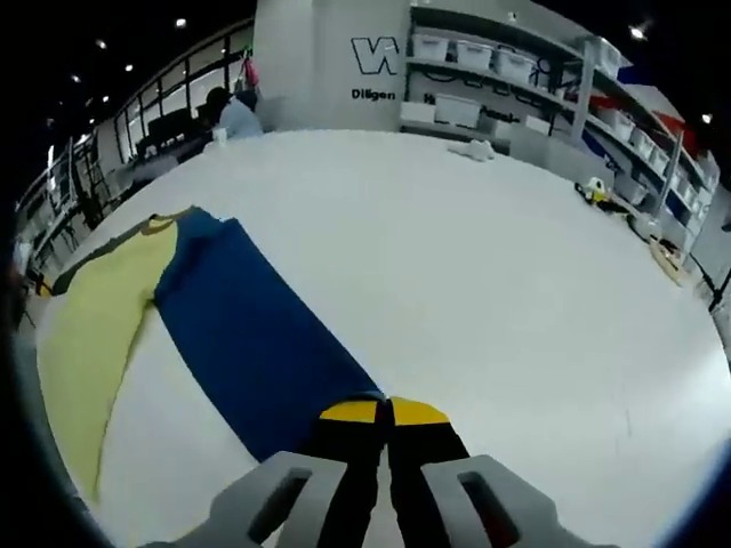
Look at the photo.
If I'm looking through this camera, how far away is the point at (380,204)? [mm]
319 mm
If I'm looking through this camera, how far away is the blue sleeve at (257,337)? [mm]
153 mm
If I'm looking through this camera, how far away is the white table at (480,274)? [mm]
228 mm
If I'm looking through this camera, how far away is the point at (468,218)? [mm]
311 mm
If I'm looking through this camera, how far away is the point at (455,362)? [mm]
160 mm
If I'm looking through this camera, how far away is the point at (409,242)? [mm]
258 mm
